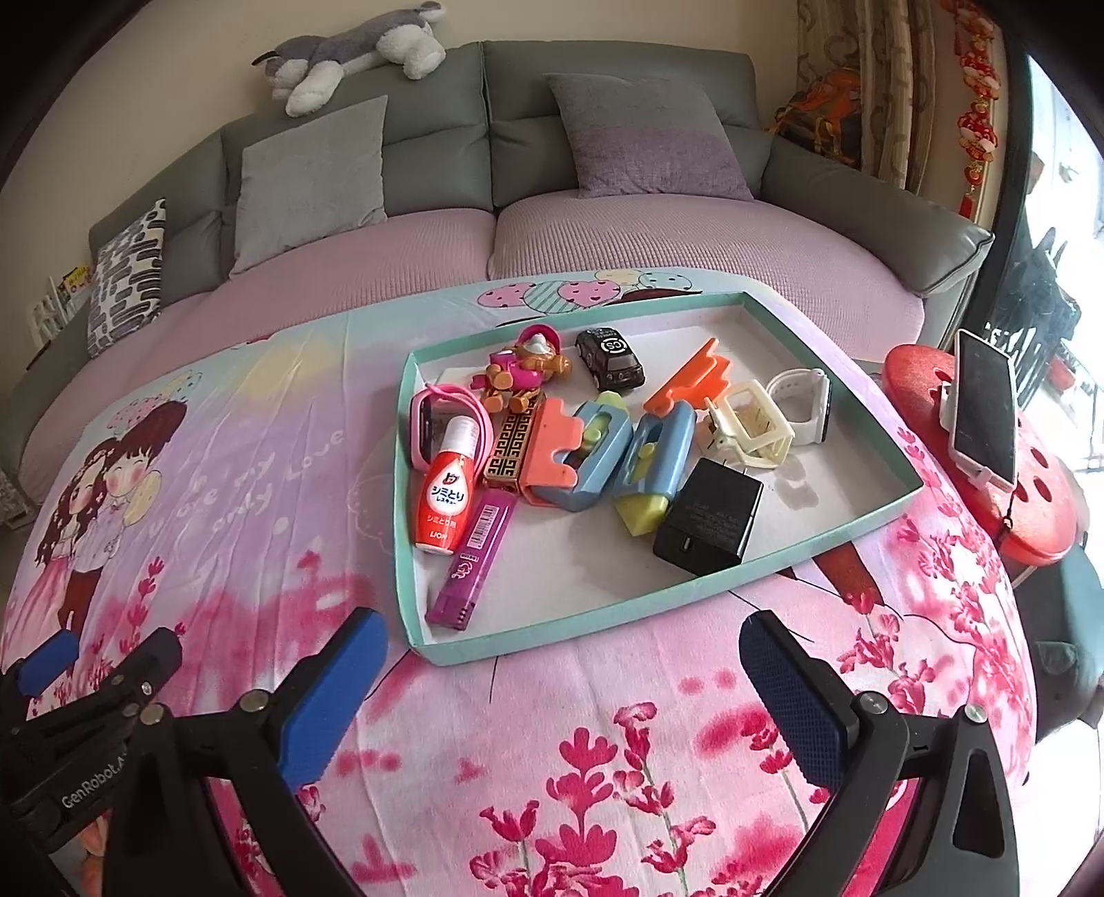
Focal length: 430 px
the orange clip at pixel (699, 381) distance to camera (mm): 231
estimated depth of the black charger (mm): 181
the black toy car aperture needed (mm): 32
